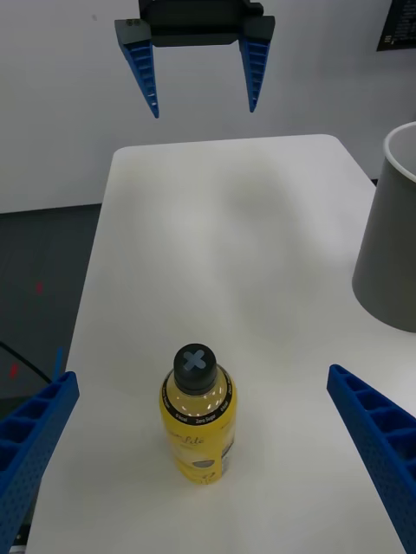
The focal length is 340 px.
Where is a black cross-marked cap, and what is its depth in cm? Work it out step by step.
Pixel: (194, 370)
Opposite edges: (195, 344), (195, 395)
Apparent size = 395 - 344 = 51 px
Physical size ≈ 3.5 cm
Depth = focal length × physical size / apparent size = 340 × 3.5 / 51 = 23.3 cm
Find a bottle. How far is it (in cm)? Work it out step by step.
Pixel: (198, 404)
Opposite edges: (161, 413), (235, 413)
Apparent size = 235 - 161 = 74 px
Physical size ≈ 5.6 cm
Depth = focal length × physical size / apparent size = 340 × 5.6 / 74 = 25.7 cm
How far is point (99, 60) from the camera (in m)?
1.451
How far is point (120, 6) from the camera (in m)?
1.336
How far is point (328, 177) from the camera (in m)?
0.786
